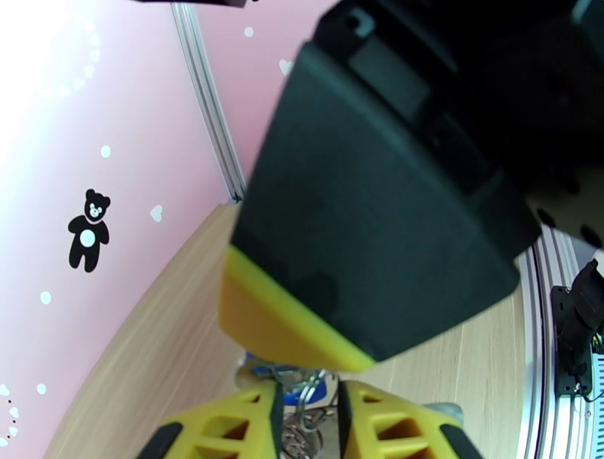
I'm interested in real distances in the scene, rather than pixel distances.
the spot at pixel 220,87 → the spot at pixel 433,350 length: 68.7 centimeters
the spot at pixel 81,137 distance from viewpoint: 42.0 centimeters
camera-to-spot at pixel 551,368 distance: 31.2 centimeters
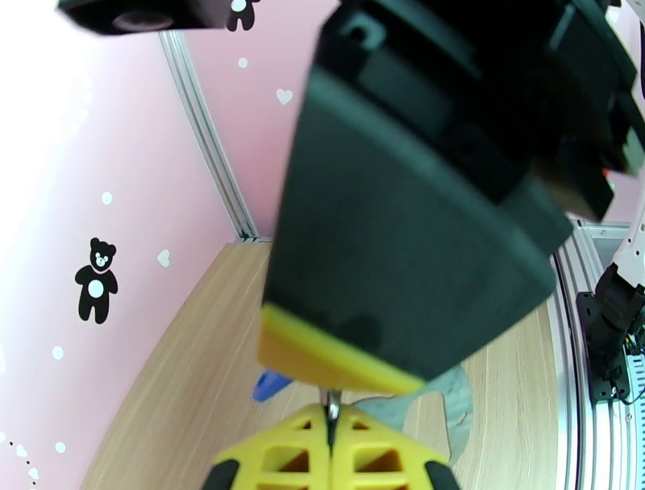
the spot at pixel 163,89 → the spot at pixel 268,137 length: 26.7 centimeters
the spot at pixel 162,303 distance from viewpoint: 62.4 centimeters
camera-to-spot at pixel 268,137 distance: 68.4 centimeters
